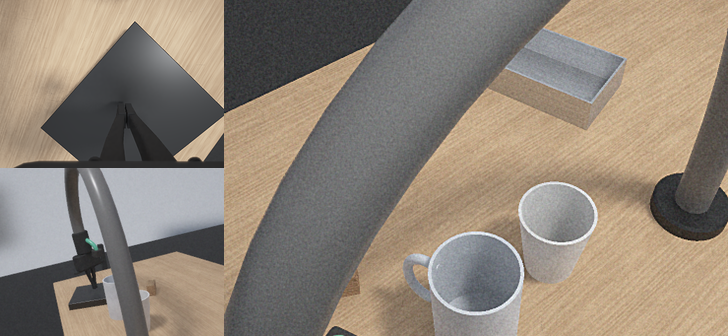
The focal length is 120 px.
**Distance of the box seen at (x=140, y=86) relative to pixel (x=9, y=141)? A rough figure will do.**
22 centimetres.

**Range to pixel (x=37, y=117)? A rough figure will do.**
18 centimetres.

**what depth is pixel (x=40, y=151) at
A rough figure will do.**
18 centimetres.

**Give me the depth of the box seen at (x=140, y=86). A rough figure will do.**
13 centimetres.

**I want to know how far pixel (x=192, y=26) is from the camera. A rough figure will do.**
14 centimetres.

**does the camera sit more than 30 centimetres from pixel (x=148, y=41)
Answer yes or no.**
No.

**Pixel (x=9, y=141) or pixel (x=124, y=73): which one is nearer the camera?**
Pixel (x=124, y=73).

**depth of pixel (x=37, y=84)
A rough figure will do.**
17 centimetres.

